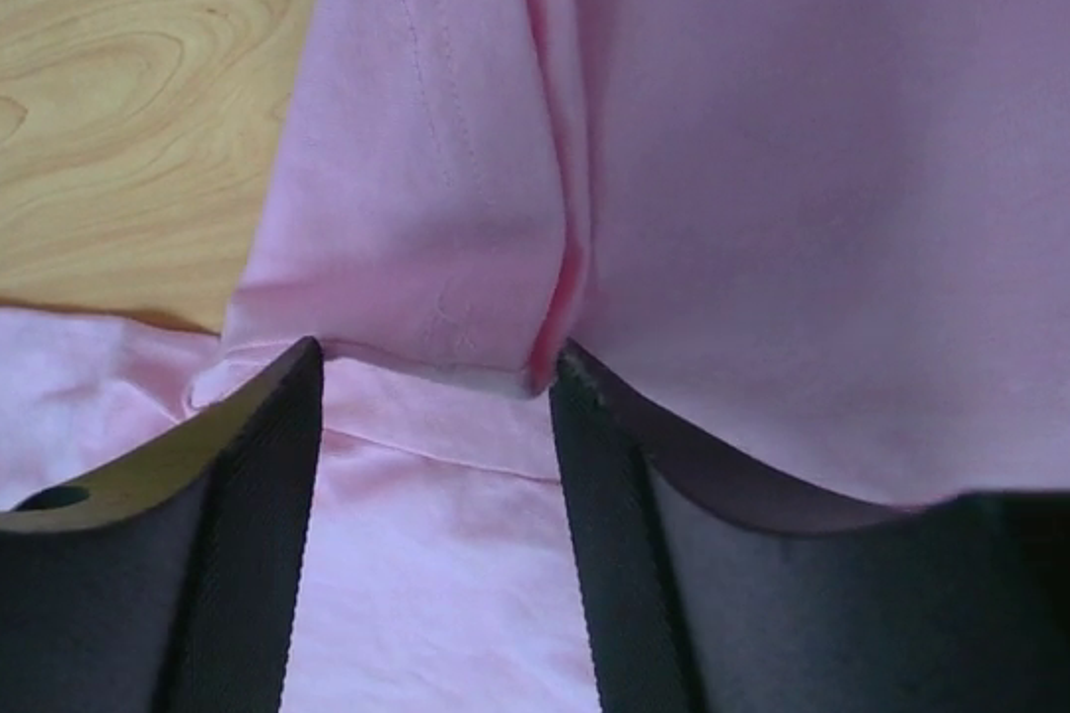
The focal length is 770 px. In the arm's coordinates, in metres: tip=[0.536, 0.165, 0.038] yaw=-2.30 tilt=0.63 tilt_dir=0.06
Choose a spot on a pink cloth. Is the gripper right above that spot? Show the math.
Pink cloth: at (691, 78)
Where the gripper would land: (448, 347)
Gap right in the image ~ 0.039 m
Gap up in the image ~ 0.056 m
Image right, in the arm's axes = (cos(yaw), sin(yaw)) = (cos(-2.30), sin(-2.30)) = (-0.666, -0.746)
Image up, in the arm's axes = (-sin(yaw), cos(yaw)) = (0.746, -0.666)
Move = gap right * image right + gap up * image up = 0.039 * (-0.666, -0.746) + 0.056 * (0.746, -0.666) = (0.016, -0.066) m
Goal = tip + move = (0.536, 0.165) + (0.016, -0.066) = (0.552, 0.099) m
Length of the move = sqrt(0.016**2 + (-0.066)**2) = 0.068 m
Lined up (within 0.02 m)? 0.068 >= 0.02, so no
